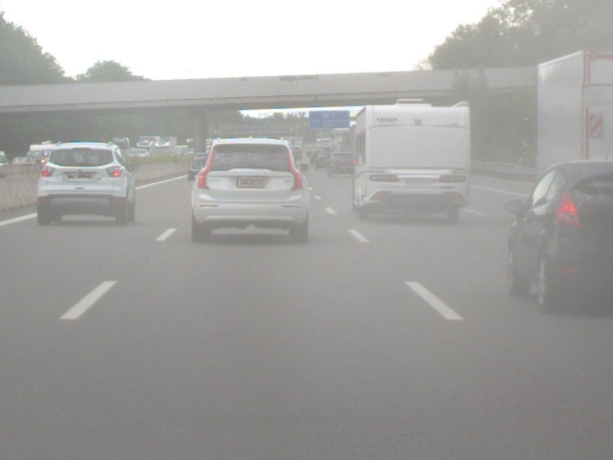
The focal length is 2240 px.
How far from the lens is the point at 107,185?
4329 centimetres

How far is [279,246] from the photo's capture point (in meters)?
35.3

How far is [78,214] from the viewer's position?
4349 cm

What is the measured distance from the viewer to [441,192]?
1847 inches

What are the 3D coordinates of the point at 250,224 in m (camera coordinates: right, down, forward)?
(-0.88, -0.08, 35.16)

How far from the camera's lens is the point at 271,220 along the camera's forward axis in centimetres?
3510

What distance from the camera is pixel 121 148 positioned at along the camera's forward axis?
4369 centimetres

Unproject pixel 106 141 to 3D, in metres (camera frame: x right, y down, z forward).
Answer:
(-3.92, -1.72, 43.86)

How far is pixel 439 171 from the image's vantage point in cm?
4689

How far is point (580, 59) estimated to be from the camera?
42683 mm

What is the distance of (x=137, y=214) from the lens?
1719 inches

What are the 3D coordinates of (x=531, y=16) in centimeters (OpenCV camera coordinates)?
(428, -403, 4258)
